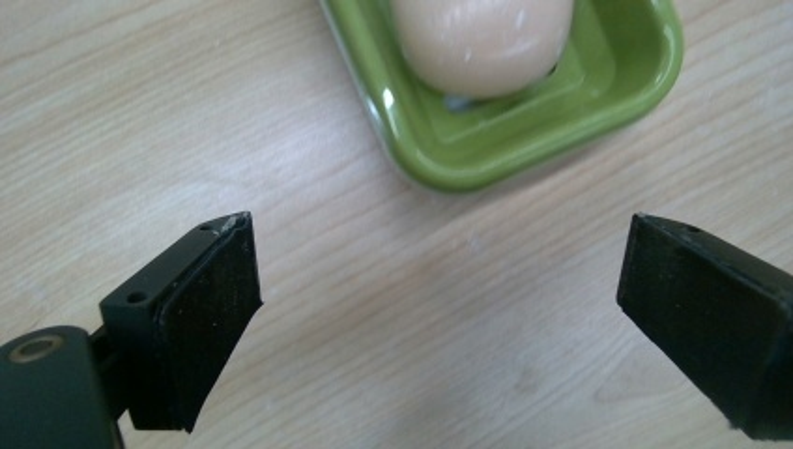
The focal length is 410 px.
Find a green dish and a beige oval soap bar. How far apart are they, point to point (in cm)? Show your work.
Green dish: pixel (629, 51), depth ≈ 12.9 cm
Beige oval soap bar: pixel (483, 45), depth ≈ 11.7 cm
Offset in the image plane ≈ 4.9 cm
Depth offset = 12.9 − 11.7 = 1.2 cm
Distance = √(offset in the image plane² + depth offset²) = √(4.9² + 1.2²) = 5.0 cm
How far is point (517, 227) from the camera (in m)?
0.15
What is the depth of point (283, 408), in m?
0.16
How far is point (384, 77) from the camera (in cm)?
11.5
